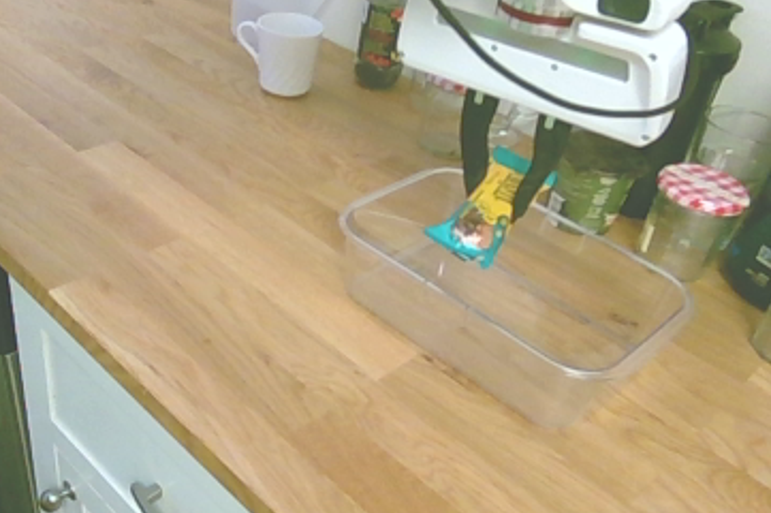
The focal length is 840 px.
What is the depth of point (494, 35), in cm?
58.0
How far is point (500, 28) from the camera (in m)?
0.57
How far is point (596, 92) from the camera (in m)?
0.55
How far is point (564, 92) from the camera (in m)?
0.56
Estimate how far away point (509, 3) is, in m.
0.55
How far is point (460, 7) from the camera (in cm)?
58.6
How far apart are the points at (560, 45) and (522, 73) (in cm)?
3.2
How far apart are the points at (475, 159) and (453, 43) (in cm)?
9.0
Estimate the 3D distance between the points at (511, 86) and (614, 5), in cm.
9.5
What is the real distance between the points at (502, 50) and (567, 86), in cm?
5.1
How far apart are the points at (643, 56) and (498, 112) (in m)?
0.12
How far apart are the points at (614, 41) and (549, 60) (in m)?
0.05
